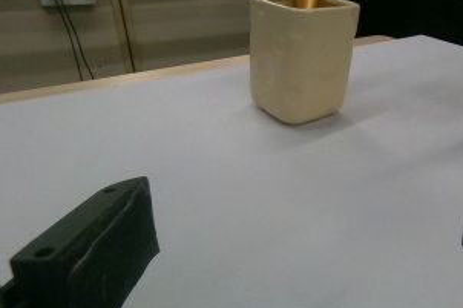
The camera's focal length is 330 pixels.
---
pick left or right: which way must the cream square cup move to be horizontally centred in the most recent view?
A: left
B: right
A
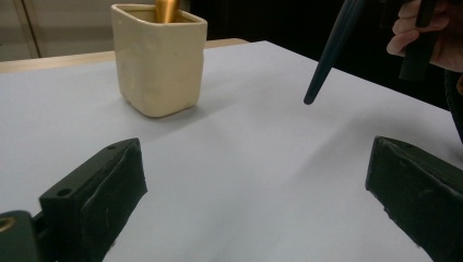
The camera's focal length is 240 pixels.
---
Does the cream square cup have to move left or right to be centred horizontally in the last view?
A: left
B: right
B
